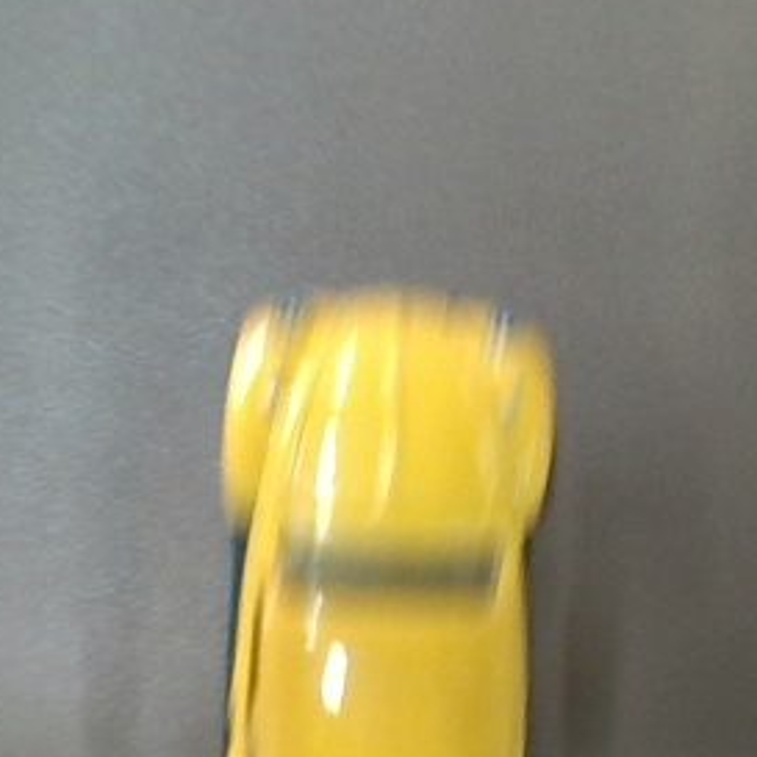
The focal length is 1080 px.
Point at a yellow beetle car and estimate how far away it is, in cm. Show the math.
Position in the image: (389, 411)
Edges: (231, 666), (525, 681)
Size in pixels = √((525 - 231)² + (681 - 666)²) = 294 px
Physical size ≈ 3.5 cm
Depth = focal length × physical size / size in pixels = 1080 × 3.5 / 294 = 12.9 cm
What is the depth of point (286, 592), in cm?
12.1
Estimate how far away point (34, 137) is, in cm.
16.2
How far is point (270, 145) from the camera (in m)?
0.16
